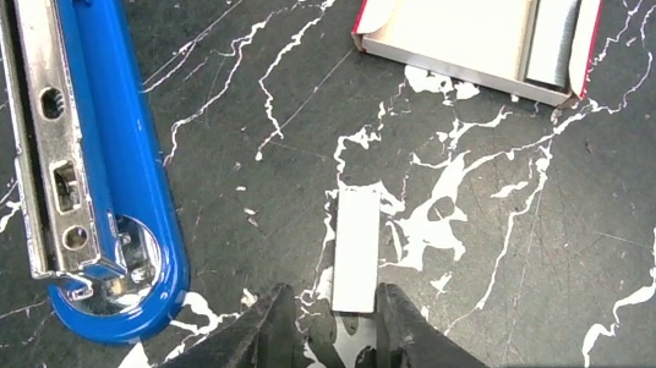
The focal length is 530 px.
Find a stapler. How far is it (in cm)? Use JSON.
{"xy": [102, 228], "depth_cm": 12.8}
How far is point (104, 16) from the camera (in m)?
0.162
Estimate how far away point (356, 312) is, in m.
0.154
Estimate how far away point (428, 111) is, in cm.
17.0
